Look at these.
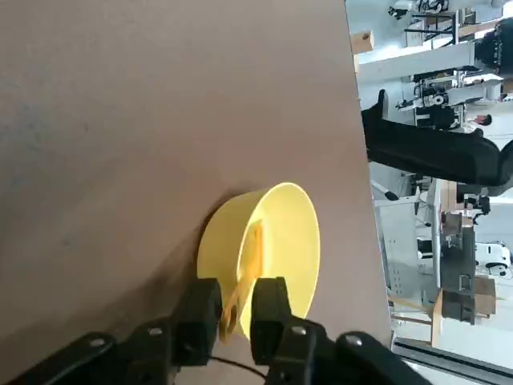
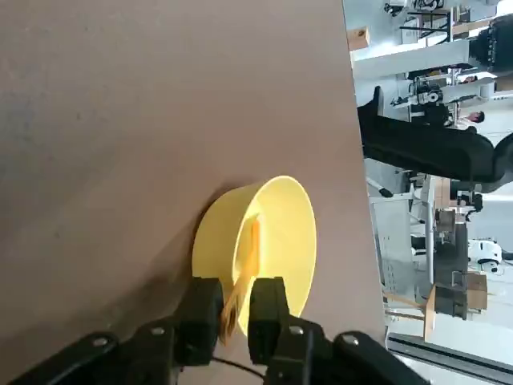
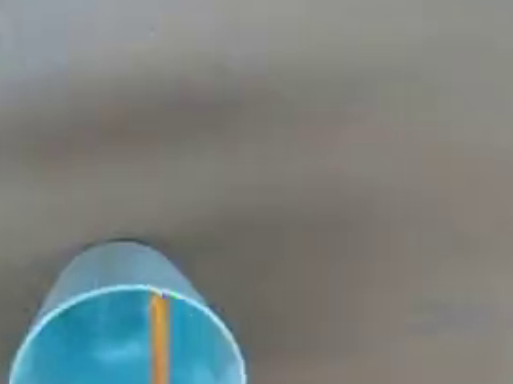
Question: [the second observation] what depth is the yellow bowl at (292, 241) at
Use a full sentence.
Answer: Seen from the camera, the yellow bowl at (292, 241) lies at a depth of 27 cm.

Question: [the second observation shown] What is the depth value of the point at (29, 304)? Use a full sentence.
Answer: The distance from the camera to the point at (29, 304) is 13 cm.

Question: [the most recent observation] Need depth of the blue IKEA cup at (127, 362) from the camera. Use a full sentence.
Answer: The camera is separated from the blue IKEA cup at (127, 362) by 31 cm.

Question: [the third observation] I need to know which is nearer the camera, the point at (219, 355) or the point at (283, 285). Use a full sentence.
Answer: Looking at the point at (219, 355) and the point at (283, 285), the camera sits closer to the point at (219, 355).

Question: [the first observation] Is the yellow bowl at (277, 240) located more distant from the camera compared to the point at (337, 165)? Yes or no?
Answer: No

